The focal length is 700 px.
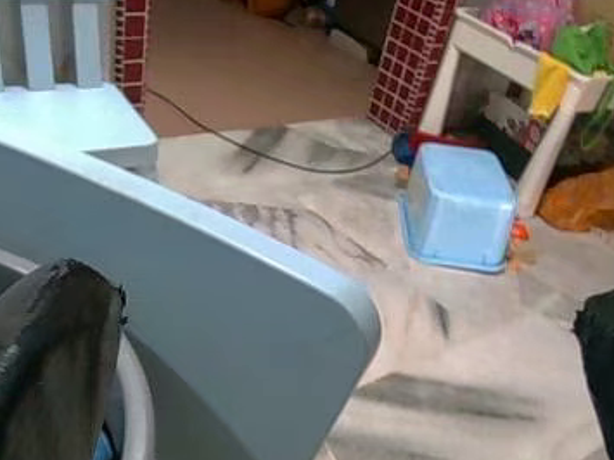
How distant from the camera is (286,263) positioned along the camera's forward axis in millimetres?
398

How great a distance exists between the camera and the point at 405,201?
1.800 meters

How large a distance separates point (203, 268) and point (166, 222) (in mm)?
35

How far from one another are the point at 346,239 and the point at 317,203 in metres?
0.154

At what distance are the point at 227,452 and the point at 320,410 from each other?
83 mm

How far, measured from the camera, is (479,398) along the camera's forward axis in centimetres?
129.7

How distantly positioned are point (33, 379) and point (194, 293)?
35.7 centimetres

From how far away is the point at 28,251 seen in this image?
1.515 ft

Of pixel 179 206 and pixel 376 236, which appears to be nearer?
pixel 179 206

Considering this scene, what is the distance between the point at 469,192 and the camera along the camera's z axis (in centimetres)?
159.0

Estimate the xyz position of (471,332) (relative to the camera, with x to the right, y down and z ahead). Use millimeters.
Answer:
(340, 216, 1458)

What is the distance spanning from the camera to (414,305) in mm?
1497

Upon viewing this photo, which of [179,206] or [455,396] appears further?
[455,396]

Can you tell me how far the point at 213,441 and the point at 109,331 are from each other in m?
0.382

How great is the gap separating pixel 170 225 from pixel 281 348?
0.321ft

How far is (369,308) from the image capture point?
0.392m

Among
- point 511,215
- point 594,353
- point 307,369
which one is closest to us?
point 594,353

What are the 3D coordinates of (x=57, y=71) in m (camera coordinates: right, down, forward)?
(-0.494, -0.311, 1.406)

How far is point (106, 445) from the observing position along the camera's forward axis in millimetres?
357

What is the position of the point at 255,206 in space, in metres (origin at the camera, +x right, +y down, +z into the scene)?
(-0.126, -0.053, 1.689)

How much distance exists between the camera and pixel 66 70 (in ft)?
4.650

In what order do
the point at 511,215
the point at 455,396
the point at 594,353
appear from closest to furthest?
1. the point at 594,353
2. the point at 455,396
3. the point at 511,215

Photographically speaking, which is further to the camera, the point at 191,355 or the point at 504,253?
the point at 504,253
